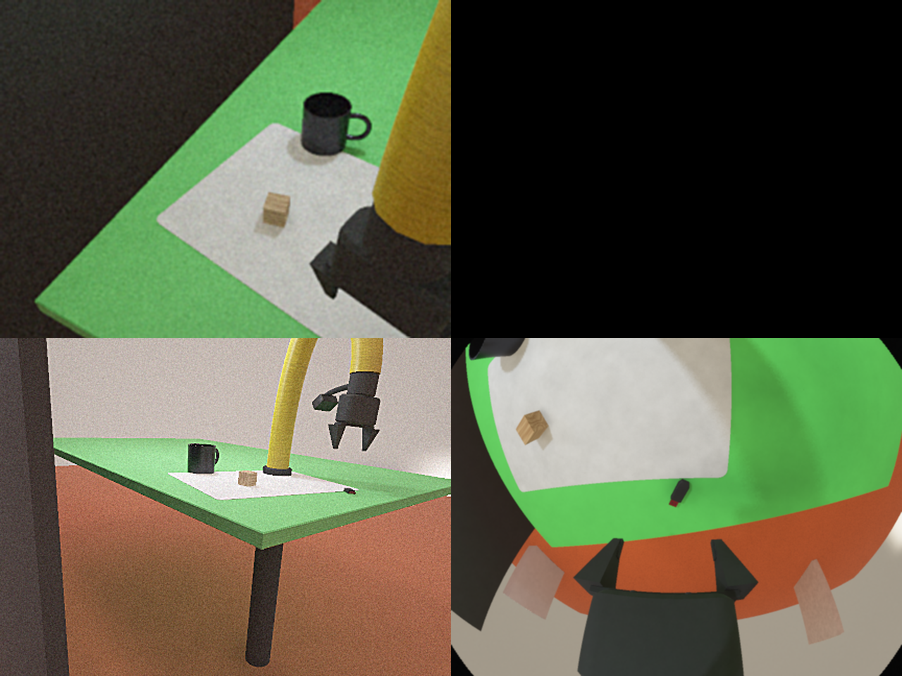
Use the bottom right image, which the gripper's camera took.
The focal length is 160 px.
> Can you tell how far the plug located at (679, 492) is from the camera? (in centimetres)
Looks like 22.7 centimetres.
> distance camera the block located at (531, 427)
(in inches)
Around 5.6 inches.
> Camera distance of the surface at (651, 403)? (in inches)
6.4 inches or so.
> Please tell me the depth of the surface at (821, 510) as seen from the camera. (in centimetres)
Somewhere near 106.5 centimetres.
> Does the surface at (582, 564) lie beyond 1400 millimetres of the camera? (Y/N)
Y.
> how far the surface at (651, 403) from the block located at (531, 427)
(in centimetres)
I get 16.9 centimetres.
